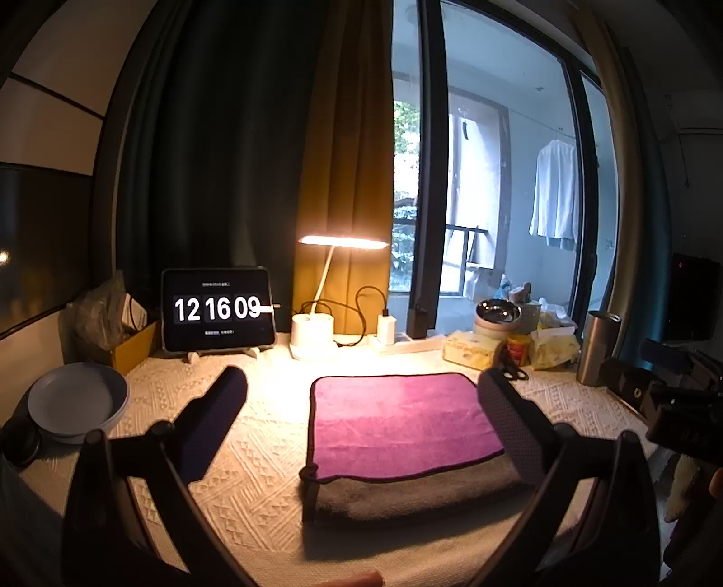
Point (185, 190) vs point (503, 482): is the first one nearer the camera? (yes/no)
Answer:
no
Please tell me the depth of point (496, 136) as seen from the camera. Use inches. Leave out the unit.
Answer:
80.1
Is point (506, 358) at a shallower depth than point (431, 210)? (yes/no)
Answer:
yes
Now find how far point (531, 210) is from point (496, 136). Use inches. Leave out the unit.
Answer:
30.3
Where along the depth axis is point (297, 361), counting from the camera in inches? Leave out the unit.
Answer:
21.3
